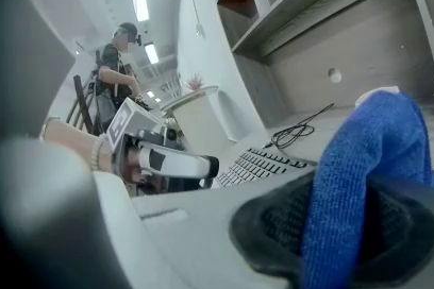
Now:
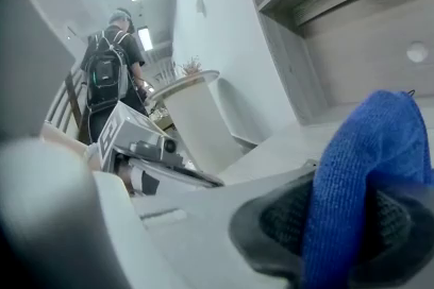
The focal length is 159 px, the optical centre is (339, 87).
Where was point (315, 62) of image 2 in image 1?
[277, 82]
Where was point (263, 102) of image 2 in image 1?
[252, 111]
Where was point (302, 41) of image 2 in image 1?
[267, 68]
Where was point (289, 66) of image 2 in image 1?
[257, 87]
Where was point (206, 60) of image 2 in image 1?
[207, 75]
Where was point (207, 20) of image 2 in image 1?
[206, 42]
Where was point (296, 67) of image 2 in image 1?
[262, 88]
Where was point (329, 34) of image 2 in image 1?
[282, 63]
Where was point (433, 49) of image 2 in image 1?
[344, 73]
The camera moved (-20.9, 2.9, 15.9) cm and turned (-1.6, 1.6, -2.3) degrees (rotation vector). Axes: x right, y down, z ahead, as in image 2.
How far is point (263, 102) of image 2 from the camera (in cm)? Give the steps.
In image 1: (252, 111)
Lens distortion: too large to triangulate
Depth ≈ 90.3 cm
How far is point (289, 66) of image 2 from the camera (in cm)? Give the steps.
In image 1: (257, 87)
Lens distortion: too large to triangulate
Depth ≈ 43.2 cm
